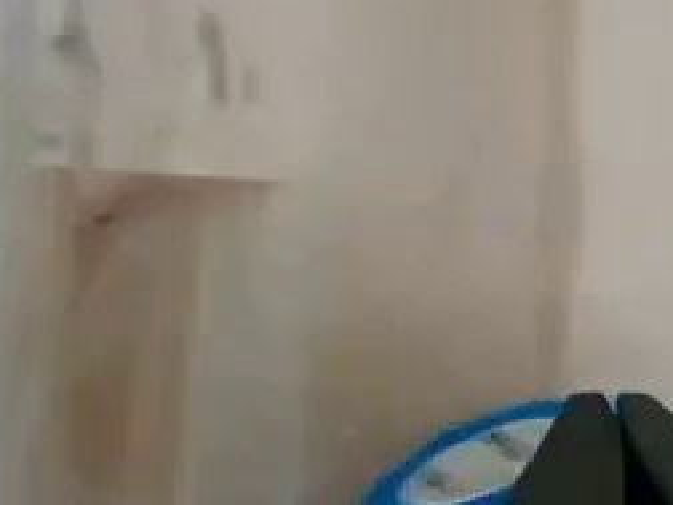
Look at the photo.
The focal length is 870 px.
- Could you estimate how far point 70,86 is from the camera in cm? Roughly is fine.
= 16
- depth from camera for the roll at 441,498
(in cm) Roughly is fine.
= 16
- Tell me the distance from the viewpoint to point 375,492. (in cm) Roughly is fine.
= 16
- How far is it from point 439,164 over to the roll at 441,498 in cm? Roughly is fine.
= 6
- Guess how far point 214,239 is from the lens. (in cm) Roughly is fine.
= 16
